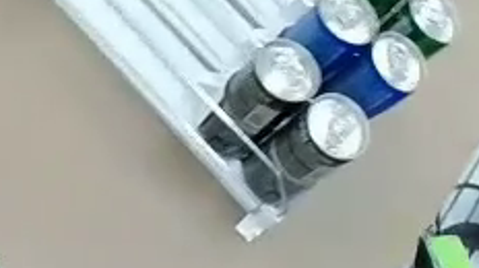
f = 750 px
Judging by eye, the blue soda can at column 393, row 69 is 55 cm from the camera.
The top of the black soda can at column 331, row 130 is 13 cm above the tabletop.
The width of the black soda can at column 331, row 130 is 5 cm.
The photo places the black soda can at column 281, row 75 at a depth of 54 cm.
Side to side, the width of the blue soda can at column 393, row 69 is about 6 cm.
